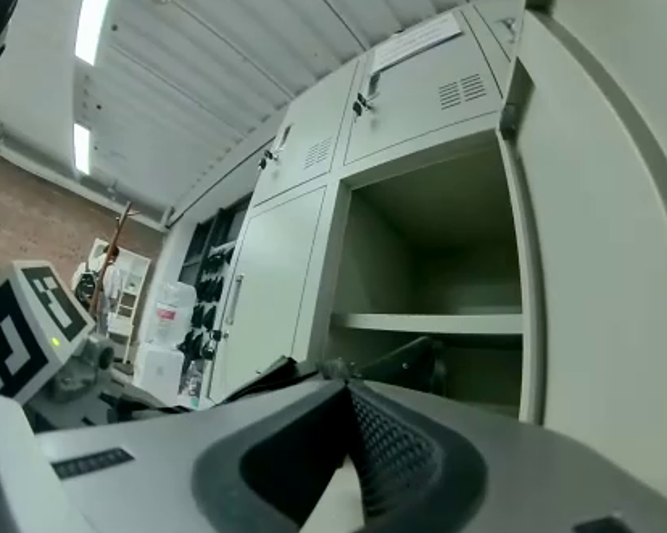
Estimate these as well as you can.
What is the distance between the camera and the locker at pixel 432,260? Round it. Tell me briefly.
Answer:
The depth of the locker at pixel 432,260 is 25 inches.
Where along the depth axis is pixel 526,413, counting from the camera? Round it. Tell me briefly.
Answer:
The range from the camera to pixel 526,413 is 5 inches.
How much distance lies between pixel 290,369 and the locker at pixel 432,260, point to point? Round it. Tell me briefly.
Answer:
As the crow flies, pixel 290,369 to the locker at pixel 432,260 is 22 inches.
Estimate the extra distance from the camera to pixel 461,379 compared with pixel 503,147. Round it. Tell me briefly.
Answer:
Subtracting the depth of pixel 503,147 from that of pixel 461,379 gives 11 inches.
